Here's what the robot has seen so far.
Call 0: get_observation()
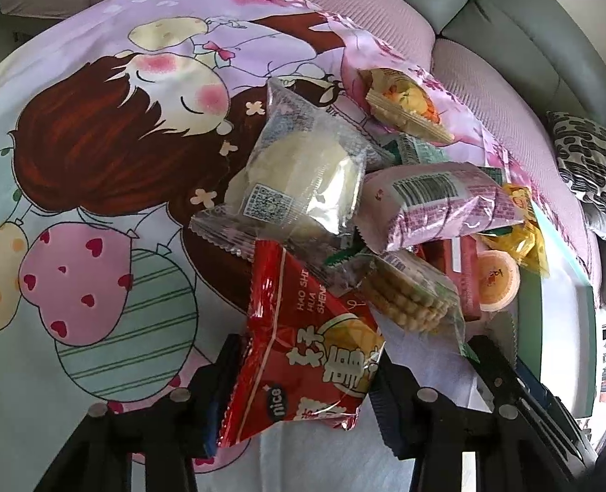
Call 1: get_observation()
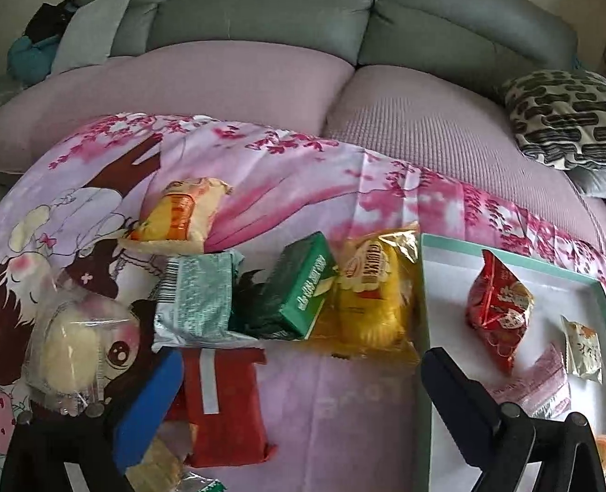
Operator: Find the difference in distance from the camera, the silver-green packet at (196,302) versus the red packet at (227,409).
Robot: 3.4 centimeters.
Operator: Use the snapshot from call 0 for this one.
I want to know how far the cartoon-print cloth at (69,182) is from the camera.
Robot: Maybe 10.9 centimeters.
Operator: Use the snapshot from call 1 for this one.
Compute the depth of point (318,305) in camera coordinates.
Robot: Maybe 16.7 centimeters.
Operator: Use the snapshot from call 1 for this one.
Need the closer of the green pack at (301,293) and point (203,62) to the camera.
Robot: The green pack at (301,293) is nearer the lens.
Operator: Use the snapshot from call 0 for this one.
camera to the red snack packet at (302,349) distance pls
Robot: It's roughly 9.0 centimeters from the lens.
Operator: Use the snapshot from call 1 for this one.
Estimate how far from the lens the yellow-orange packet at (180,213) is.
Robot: About 17.7 centimeters.
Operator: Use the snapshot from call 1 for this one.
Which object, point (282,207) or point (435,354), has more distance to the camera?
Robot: That would be point (282,207).
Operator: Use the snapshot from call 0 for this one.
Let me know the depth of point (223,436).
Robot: Somewhere near 7.7 centimeters.
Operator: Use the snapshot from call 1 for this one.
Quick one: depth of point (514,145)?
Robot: 40.1 centimeters or so.
